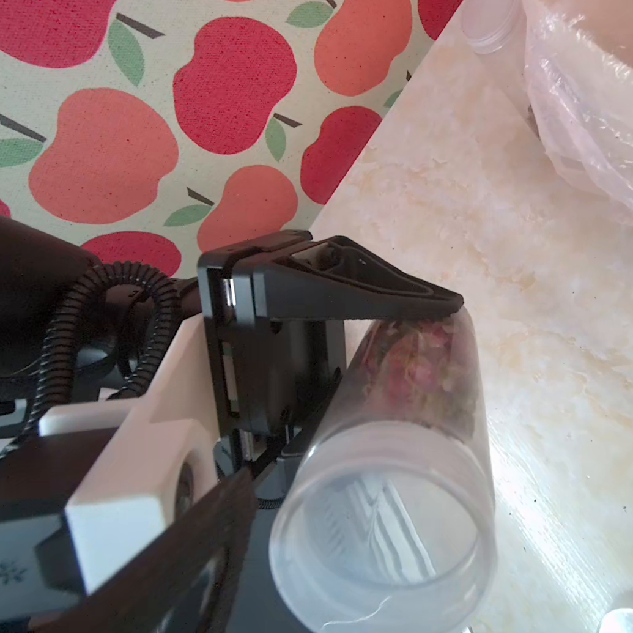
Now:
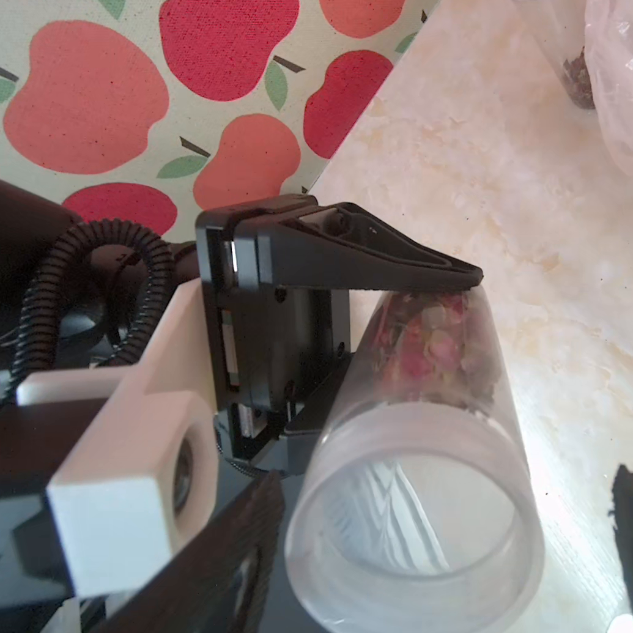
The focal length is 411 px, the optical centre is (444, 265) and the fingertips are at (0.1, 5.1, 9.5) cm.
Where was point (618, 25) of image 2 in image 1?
[540, 61]
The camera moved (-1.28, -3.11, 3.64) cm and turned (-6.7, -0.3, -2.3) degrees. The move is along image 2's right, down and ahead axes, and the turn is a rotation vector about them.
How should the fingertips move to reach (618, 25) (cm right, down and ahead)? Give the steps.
In image 1: (540, 61)
Lens distortion: small
Without the rotation = (540, 61) rotated by (6.7, 0.3, 2.3) degrees = (559, 1)
Disparity in x = 559 - 618 = -59 px
Pixels from centre = 559 - 444 = 115 px
Depth = (focal length × move right - pixels from centre × move ahead) / disparity = (411 × (-1.28) - 115 × 3.64) / (-59) = (-526.08 - 418.6) / (-59) = -944.68 / (-59) = 16.0 cm
Right of the camera ≈ 6.8 cm
Down from the camera ≈ -8.7 cm
From the fingertips = (right, down, depth) - fingertips = (6.8, -8.7, 16.0) - (0.1, 5.1, 9.5) = (6.7, -13.8, 6.5) cm
Between the fingers? no
